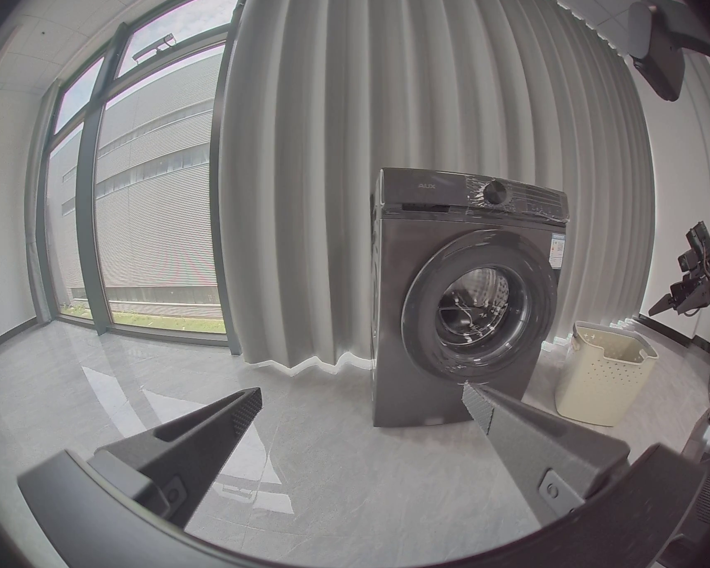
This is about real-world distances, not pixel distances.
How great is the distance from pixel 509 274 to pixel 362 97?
2.905 feet

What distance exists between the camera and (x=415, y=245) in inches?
20.16

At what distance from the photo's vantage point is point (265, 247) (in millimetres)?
887

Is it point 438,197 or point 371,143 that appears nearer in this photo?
point 438,197

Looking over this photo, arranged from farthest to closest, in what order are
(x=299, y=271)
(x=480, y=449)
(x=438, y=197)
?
1. (x=299, y=271)
2. (x=480, y=449)
3. (x=438, y=197)

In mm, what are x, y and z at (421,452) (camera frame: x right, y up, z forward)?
(220, -559, 583)

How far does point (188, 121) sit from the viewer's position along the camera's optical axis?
90.1 cm

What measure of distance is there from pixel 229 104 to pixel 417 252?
3.340 feet

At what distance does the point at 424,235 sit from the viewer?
0.504m

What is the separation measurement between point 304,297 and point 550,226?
98.3 centimetres

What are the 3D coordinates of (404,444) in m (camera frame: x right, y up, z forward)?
(0.168, -0.550, 0.619)

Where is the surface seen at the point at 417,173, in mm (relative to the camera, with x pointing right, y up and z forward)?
(149, 265, 467)

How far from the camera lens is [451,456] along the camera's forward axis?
0.550 m

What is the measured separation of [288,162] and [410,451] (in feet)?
3.861

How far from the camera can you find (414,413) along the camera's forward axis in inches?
25.81

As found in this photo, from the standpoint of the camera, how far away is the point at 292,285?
0.937 meters

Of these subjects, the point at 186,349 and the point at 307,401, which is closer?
the point at 307,401

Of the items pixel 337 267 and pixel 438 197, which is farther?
pixel 337 267

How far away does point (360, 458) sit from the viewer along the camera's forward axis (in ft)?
1.893

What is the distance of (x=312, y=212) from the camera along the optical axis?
2.847 feet

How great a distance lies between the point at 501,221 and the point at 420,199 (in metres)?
0.229

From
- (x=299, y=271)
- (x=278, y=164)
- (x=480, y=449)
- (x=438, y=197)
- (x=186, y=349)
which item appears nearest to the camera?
(x=438, y=197)

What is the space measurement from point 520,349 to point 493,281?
0.256 metres
